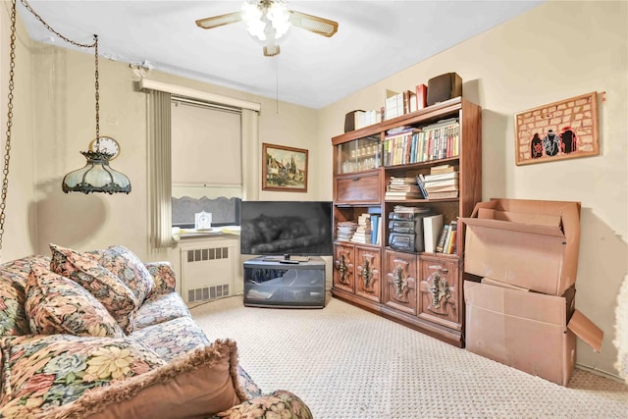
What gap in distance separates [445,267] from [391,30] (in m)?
2.02

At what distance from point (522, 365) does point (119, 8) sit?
3.84m

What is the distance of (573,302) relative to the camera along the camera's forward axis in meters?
1.97

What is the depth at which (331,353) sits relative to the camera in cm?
218

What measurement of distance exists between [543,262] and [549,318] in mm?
347

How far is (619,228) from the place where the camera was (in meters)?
1.82

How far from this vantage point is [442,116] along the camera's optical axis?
8.11 ft

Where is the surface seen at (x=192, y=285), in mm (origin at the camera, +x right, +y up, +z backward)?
(-1384, -863, -3273)

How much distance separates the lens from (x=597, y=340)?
68.6 inches

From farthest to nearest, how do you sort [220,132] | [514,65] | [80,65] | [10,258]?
[220,132] → [80,65] → [514,65] → [10,258]

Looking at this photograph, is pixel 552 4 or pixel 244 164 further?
pixel 244 164

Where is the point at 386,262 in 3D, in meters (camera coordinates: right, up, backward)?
(0.73, -0.53, -2.88)

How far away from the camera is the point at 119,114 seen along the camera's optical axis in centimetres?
290

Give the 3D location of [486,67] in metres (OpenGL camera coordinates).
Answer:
(1.46, 1.21, -2.43)

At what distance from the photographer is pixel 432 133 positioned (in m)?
2.54

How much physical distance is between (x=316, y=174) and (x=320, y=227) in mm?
1187

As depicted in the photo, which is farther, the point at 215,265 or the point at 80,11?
the point at 215,265

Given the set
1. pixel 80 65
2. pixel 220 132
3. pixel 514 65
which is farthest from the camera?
pixel 220 132

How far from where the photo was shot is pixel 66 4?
2.10m

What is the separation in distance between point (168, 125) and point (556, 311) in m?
3.70

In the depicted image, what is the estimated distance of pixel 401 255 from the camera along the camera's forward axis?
2717 mm

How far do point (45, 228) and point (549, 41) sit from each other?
438 centimetres

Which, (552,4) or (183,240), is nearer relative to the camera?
(552,4)
